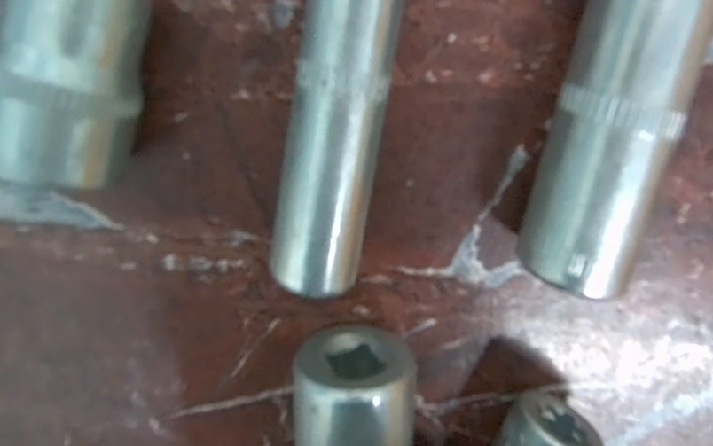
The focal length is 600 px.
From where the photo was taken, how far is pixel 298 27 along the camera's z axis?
0.256ft

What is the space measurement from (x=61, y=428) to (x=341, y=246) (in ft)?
0.182

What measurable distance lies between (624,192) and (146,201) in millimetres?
64

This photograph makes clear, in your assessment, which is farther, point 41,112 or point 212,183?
point 212,183

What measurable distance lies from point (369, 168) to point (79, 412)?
60 mm

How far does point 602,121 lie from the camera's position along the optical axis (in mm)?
71

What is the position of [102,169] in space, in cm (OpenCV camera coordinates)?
(-3.0, -0.6, 7.0)

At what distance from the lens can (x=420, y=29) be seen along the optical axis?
3.08 inches

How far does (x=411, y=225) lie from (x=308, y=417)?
0.028 meters

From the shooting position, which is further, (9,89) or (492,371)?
(492,371)

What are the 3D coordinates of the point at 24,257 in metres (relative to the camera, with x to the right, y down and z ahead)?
(-0.048, 0.004, 0.088)

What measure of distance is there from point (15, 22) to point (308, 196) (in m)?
0.037

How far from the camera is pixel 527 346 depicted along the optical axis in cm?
9.4

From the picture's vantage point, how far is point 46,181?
0.067 meters

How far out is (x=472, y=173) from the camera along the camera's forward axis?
8.5 centimetres

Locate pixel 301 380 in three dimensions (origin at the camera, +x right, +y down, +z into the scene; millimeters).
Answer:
(-7, 19, 81)

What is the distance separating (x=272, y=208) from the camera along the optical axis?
0.282ft

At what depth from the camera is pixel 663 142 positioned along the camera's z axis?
0.234ft

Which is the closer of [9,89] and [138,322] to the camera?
[9,89]

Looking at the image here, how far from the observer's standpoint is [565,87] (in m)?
0.074

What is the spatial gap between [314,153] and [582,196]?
33 millimetres
